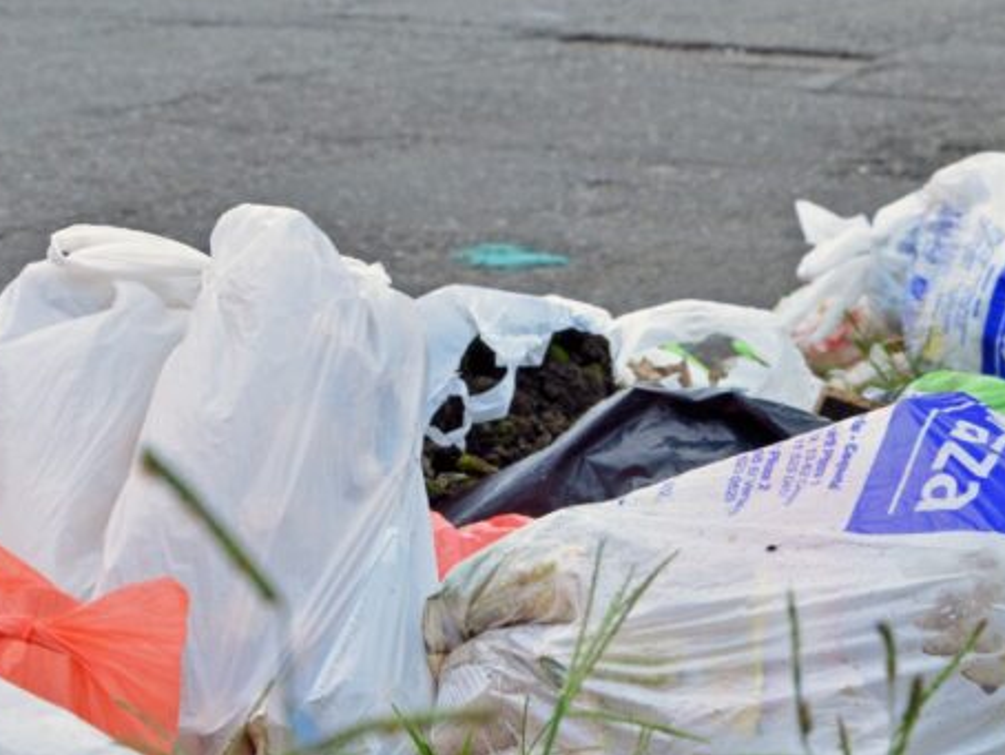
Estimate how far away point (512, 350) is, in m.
3.82
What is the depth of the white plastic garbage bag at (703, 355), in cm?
407.8
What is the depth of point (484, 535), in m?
3.06
